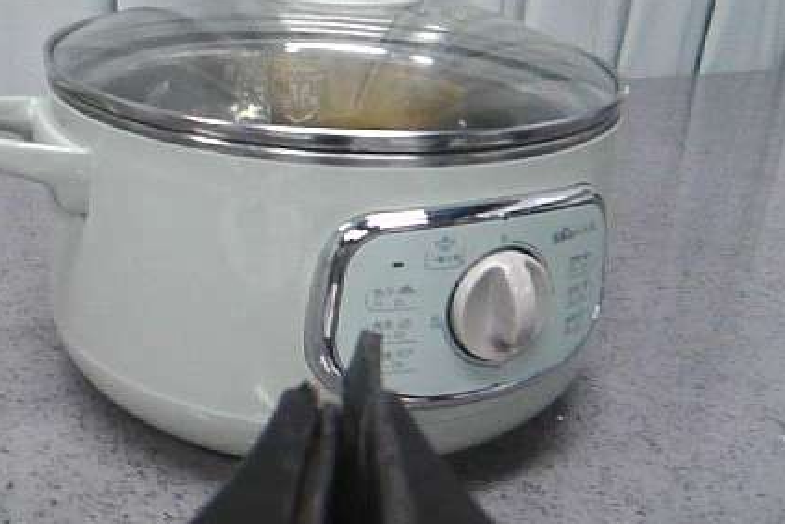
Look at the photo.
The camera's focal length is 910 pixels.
Please tell me the depth of the pot as seen from the camera.
[A] 28.8 centimeters
[B] 17.9 centimeters
[C] 46.3 centimeters

[A]

how wide the knob at (500, 300) is?
[A] 1.8 centimeters
[B] 3.9 centimeters
[C] 0.4 centimeters
[D] 0.8 centimeters

[B]

Depth to the knob at (500, 300), please.
[A] 60.4 centimeters
[B] 30.3 centimeters

[B]

How far would I have to move to get from the pot at (289, 165) to the knob at (500, 300) in a straight line?
[A] 5.3 centimeters
[B] 13.2 centimeters
[C] 3.3 centimeters
[D] 8.4 centimeters

[D]

